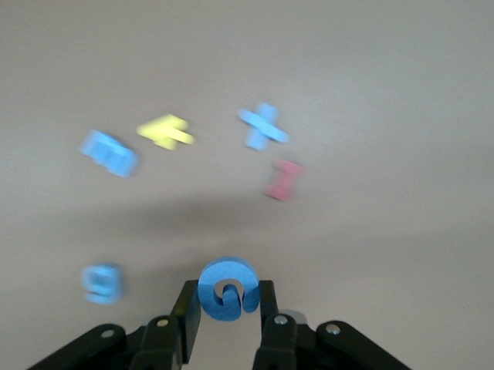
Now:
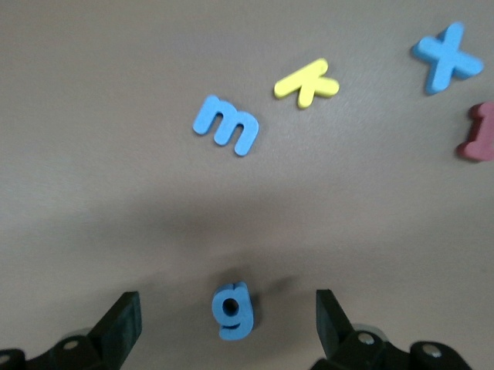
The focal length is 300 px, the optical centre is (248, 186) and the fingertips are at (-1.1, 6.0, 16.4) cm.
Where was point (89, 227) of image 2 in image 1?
out of view
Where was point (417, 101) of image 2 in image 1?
[243, 153]
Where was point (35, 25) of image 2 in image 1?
out of view
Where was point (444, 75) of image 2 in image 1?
[262, 139]
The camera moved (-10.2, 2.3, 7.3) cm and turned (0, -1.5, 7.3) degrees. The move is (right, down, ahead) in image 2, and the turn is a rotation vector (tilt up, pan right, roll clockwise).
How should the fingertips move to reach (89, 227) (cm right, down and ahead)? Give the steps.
In image 1: out of view, so can't triangulate
Depth by eye ~ 18.9 cm
Right of the camera = (x - centre x) * depth / focal length = (89 - 248) * 18.9 / 300 = -10.0 cm
Down from the camera = (y - centre y) * depth / focal length = (227 - 186) * 18.9 / 300 = 2.6 cm
From the fingertips = (right, down, depth) - fingertips = (-10.0, 2.6, 18.9) - (-1.1, 6.0, 16.4) = (-8.9, -3.4, 2.5) cm
If I closed now, would that point be between the fingertips? no
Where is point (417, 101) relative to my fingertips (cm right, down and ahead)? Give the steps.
In image 1: (243, 153)
Lens distortion: small
With the camera's turn undone = (243, 153) rotated by (0, 1.5, -7.3) degrees = (247, 153)
Disparity in x = 247 - 417 = -170 px
Pixels from centre = 247 - 248 = -1 px
Depth = (focal length * move right - pixels from centre * move ahead) / disparity = (300 * (-10.2) - (-1) * 7.3) / (-170) = (-3060 - (-7.3)) / (-170) = -3052.7 / (-170) = 18.0 cm
Right of the camera = (x - centre x) * depth / focal length = (417 - 248) * 18.0 / 300 = 10.1 cm
Down from the camera = (y - centre y) * depth / focal length = (101 - 186) * 18.0 / 300 = -5.1 cm
From the fingertips = (right, down, depth) - fingertips = (10.1, -5.1, 18.0) - (-1.1, 6.0, 16.4) = (11.2, -11.1, 1.6) cm
If I closed now, would that point be between the fingertips? no
